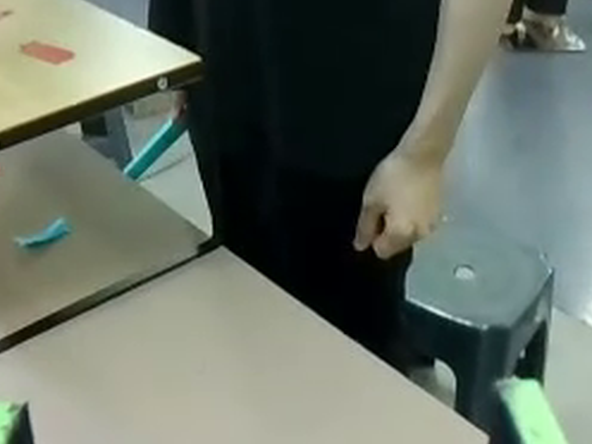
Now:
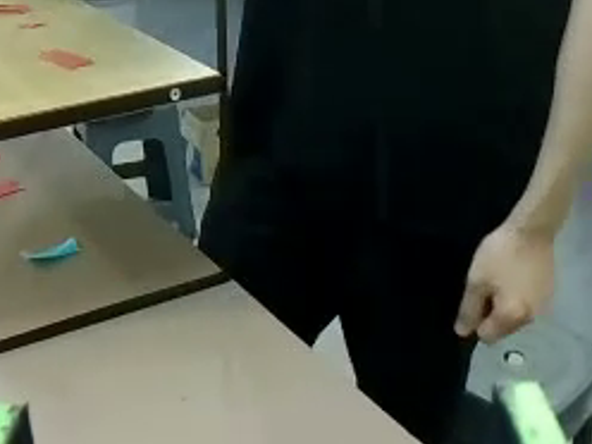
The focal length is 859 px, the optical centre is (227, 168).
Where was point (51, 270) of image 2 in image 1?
[47, 254]
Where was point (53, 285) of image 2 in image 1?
[53, 269]
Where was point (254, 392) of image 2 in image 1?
[266, 358]
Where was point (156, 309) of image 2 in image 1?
[157, 283]
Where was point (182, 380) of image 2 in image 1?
[198, 353]
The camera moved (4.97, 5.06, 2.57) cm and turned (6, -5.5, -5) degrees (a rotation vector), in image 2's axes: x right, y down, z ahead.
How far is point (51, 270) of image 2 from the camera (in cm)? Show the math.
Match in image 1: (47, 254)
Lens distortion: small
Without the rotation = (47, 254) rotated by (-6, 5.5, 5) degrees = (119, 331)
Parallax in x = 119 - 51 = 68 px
Pixels from centre = 119 - 227 = -108 px
Depth = (focal length × move right - pixels from centre × move ahead) / parallax = (859 × 4.97 - (-108) × 2.57) / 68 = (4269.23 - (-277.56)) / 68 = 4546.79 / 68 = 66.9 cm
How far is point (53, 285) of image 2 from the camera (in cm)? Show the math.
Match in image 1: (53, 269)
Lens distortion: small
Without the rotation = (53, 269) rotated by (-6, 5.5, 5) degrees = (123, 347)
Parallax in x = 123 - 53 = 70 px
Pixels from centre = 123 - 227 = -104 px
Depth = (focal length × move right - pixels from centre × move ahead) / parallax = (859 × 4.97 - (-104) × 2.57) / 70 = (4269.23 - (-267.28)) / 70 = 4536.51 / 70 = 64.8 cm
